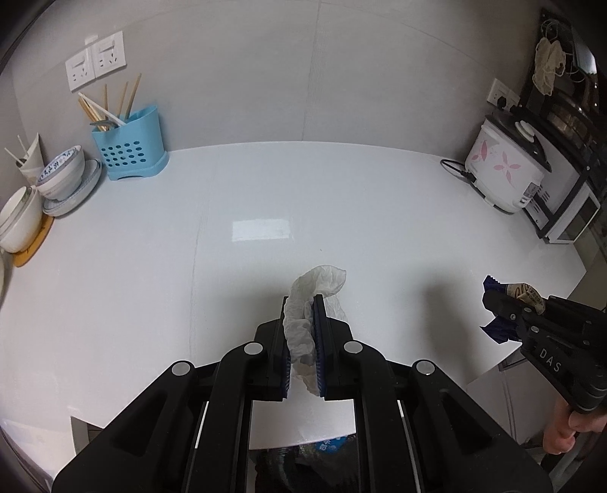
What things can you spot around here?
Grippers, tissue, dark blue wrapper-like item, utensil holder, bowls, wall sockets, white cooker with pink flowers, counter
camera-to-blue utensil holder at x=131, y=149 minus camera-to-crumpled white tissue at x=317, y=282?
Something like 21.0 centimeters.
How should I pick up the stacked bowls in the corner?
Lift them slowly with a firm grip and keep them level, since they could slip or chip.
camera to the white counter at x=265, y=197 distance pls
Roughly 37.5 centimeters.
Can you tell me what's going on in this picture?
A black gripper holds a crumpled white tissue over a white kitchen counter, while a second gripper on the right holds a small dark blue wrapper-like item.
